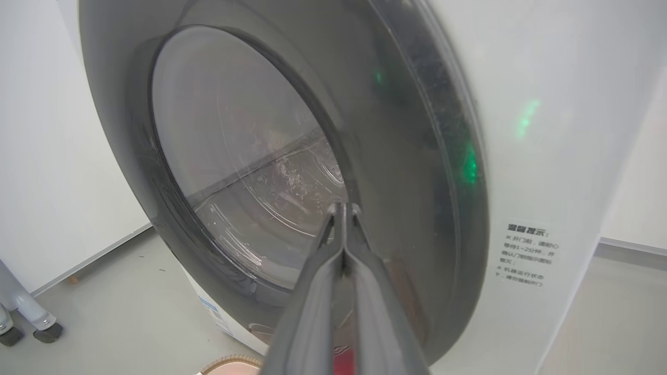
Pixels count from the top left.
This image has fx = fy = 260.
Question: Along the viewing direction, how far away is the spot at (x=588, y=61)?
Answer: roughly 93 mm

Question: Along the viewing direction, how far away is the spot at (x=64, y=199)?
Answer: roughly 756 mm

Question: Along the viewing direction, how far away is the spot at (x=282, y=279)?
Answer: roughly 345 mm

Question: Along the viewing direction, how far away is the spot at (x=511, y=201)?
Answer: roughly 129 mm

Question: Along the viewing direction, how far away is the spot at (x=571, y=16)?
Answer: roughly 89 mm

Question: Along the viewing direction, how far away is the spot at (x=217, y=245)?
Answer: roughly 384 mm

